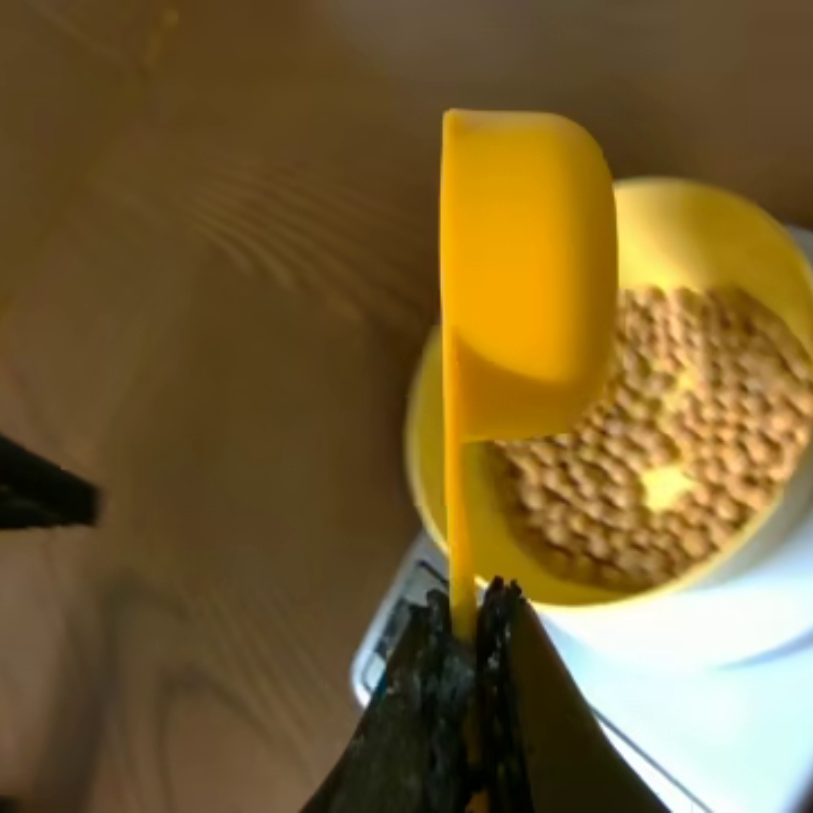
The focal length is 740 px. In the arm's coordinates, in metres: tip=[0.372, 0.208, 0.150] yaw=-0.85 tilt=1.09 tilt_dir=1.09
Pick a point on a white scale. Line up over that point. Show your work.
White scale: at (737, 685)
Going straight down, the gripper lands at: (751, 761)
Error right in the image ≈ 0.000 m
Error up in the image ≈ 0.018 m
Image right, in the arm's axes = (cos(yaw), sin(yaw)) = (cos(-0.85), sin(-0.85)) = (0.660, -0.751)
Image up, in the arm's axes = (-sin(yaw), cos(yaw)) = (0.751, 0.660)
Move = error right · image right + error up · image up = 0.000 · (0.660, -0.751) + 0.018 · (0.751, 0.660) = (0.014, 0.012) m
New position = tip + move = (0.372, 0.208) + (0.014, 0.012) = (0.386, 0.220) m
Length of the move = √(0.014² + 0.012²) = 0.018 m
Lined up before moving (within 0.02 m)? 0.018 < 0.02, so yes
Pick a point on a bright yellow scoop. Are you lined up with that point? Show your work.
Bright yellow scoop: at (527, 199)
Going straight down, the gripper lands at: (751, 761)
Error right in the image ≈ 0.020 m, after correcting for the viewing angle (in raw pixels, the point is left of the landing spot)
Error up in the image ≈ 0.069 m
Image right, in the arm's axes = (cos(yaw), sin(yaw)) = (cos(-0.85), sin(-0.85)) = (0.660, -0.751)
Image up, in the arm's axes = (-sin(yaw), cos(yaw)) = (0.751, 0.660)
Move = error right · image right + error up · image up = 0.020 · (0.660, -0.751) + 0.069 · (0.751, 0.660) = (0.065, 0.031) m
New position = tip + move = (0.372, 0.208) + (0.065, 0.031) = (0.437, 0.239) m
Length of the move = √(0.065² + 0.031²) = 0.072 m
Lined up (within 0.02 m)? 0.072 ≥ 0.02, so no
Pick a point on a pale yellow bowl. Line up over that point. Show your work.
Pale yellow bowl: at (701, 240)
Going straight down, the gripper lands at: (751, 761)
Error right in the image ≈ 0.028 m, after correcting for the viewing angle (in raw pixels, the point is left of the landing spot)
Error up in the image ≈ 0.122 m
Image right, in the arm's axes = (cos(yaw), sin(yaw)) = (cos(-0.85), sin(-0.85)) = (0.660, -0.751)
Image up, in the arm's axes = (-sin(yaw), cos(yaw)) = (0.751, 0.660)
Move = error right · image right + error up · image up = 0.028 · (0.660, -0.751) + 0.122 · (0.751, 0.660) = (0.110, 0.059) m
New position = tip + move = (0.372, 0.208) + (0.110, 0.059) = (0.482, 0.267) m
Length of the move = √(0.110² + 0.059²) = 0.125 m
Lined up before moving (within 0.02 m)? 0.125 ≥ 0.02, so no
